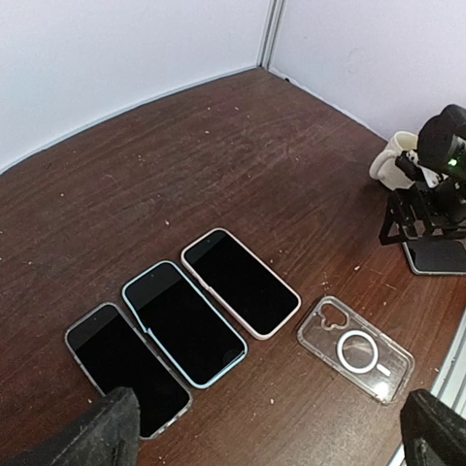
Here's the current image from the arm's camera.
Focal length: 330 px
(1) Viewed in portrait after an anticlockwise quarter-turn, does the case near (354, 349) lie toward the top or bottom?
Solution: Top
(2) Sorting the image centre and the case near (354, 349) by x ascending, which comes first, the centre or the object?
Solution: The centre
